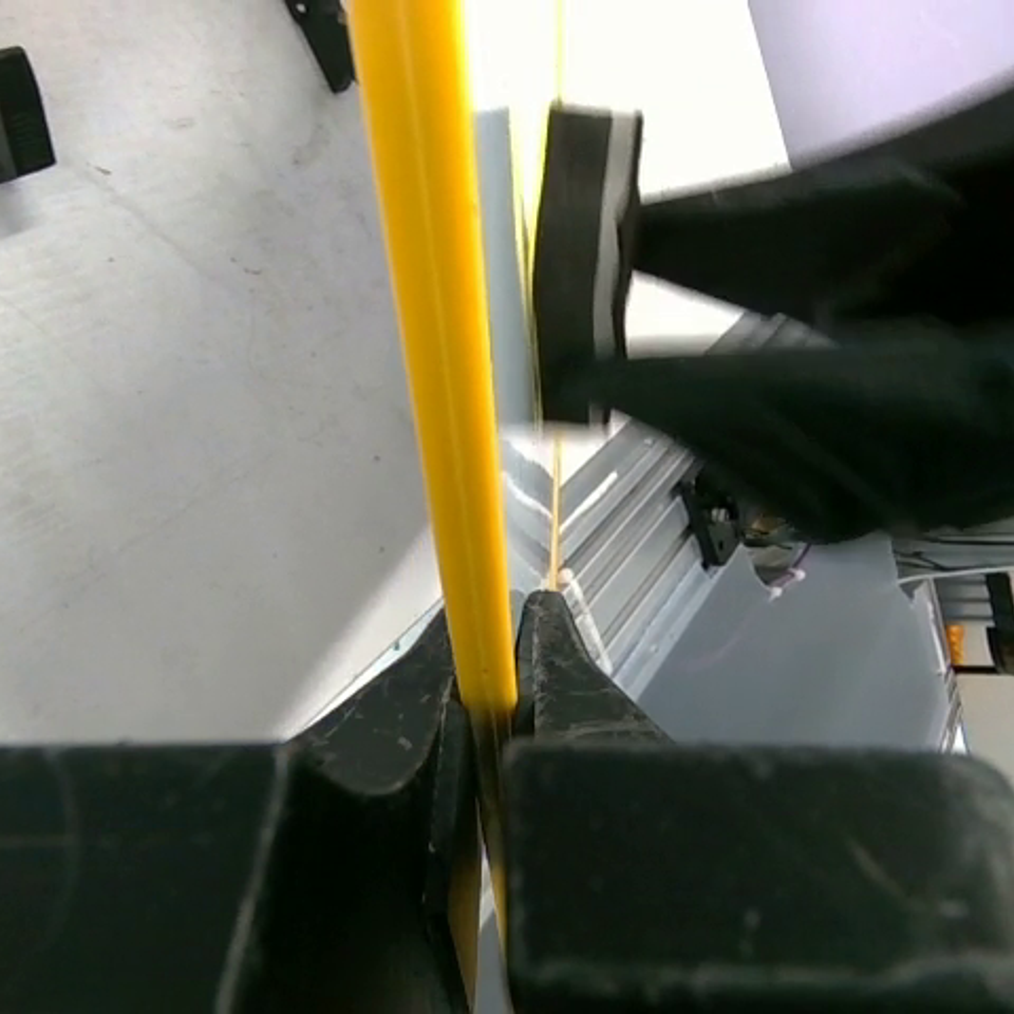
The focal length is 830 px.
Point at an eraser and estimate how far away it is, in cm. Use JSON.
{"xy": [586, 233], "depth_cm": 14.9}
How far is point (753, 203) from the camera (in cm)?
17.2
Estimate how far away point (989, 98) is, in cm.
15.8
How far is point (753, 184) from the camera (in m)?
0.17
